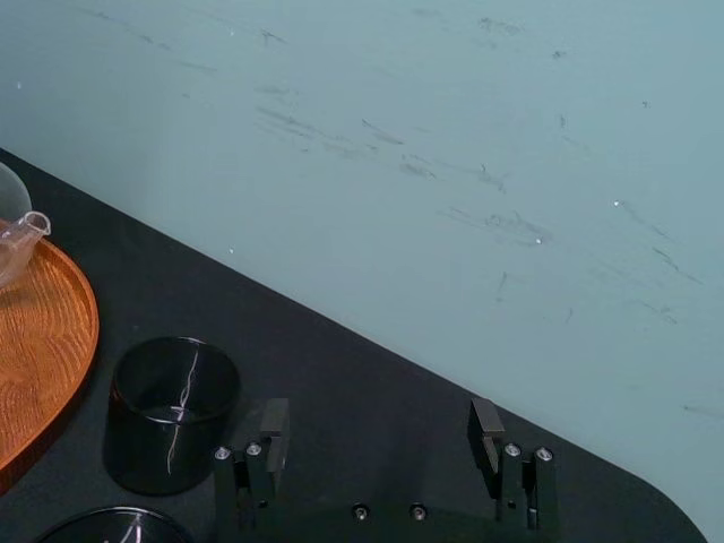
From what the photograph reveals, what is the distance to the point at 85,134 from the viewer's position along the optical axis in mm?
480

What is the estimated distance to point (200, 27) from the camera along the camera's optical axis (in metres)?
0.405

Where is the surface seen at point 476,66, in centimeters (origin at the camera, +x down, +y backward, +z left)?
(-17.0, -35.4, -9.0)

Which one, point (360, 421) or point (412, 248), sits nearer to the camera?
point (360, 421)

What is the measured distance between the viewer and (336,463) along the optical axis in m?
0.302

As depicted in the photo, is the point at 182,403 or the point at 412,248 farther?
the point at 412,248

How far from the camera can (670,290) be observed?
1.211ft

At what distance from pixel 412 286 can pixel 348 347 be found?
0.276 ft

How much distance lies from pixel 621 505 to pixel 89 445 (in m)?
0.410

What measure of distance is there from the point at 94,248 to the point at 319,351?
0.233 meters

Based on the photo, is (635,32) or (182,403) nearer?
(182,403)

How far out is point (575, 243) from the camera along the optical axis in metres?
0.378

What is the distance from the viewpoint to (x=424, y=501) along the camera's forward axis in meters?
0.299

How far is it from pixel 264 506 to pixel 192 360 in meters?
0.153

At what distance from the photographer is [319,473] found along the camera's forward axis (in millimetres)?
290

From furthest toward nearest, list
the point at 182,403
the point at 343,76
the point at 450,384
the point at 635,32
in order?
the point at 450,384 > the point at 343,76 > the point at 635,32 > the point at 182,403

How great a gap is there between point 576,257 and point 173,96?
407 mm

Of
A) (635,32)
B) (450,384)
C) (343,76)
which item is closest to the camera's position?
(635,32)

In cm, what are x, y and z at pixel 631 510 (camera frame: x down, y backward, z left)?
(19.8, -37.5, -22.8)

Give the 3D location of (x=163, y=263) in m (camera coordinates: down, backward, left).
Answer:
(-0.015, -0.432, 0.195)

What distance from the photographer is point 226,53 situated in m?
0.406

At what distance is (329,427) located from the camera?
328 millimetres

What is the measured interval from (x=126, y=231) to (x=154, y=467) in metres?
0.307
